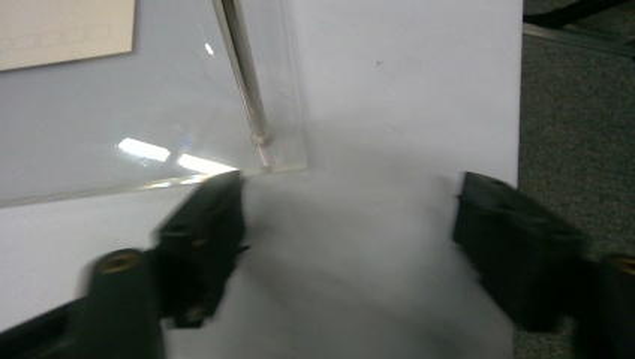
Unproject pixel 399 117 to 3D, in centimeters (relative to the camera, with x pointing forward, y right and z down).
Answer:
(13.0, 3.3, -2.5)

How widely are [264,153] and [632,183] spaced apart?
106.9 centimetres

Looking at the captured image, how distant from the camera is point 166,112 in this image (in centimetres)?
12.9

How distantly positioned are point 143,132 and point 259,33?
0.223ft

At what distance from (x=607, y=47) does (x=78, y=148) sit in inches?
54.97

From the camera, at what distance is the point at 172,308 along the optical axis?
67 millimetres

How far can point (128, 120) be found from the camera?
0.127 meters

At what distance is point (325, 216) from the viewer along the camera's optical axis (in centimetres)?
11.2

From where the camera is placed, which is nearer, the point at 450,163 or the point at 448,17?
the point at 450,163

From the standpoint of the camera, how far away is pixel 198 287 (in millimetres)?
66

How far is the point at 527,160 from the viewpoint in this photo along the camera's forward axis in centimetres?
84.2

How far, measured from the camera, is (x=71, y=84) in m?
0.134

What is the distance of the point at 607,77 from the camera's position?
3.156ft

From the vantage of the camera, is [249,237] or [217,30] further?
[217,30]

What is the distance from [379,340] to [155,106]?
0.118 metres

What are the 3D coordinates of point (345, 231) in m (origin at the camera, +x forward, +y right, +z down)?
(0.110, 0.010, 0.018)

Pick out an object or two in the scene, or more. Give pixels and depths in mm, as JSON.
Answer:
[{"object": "metal pin", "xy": [244, 71], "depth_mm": 86}]

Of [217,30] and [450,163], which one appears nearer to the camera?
[450,163]
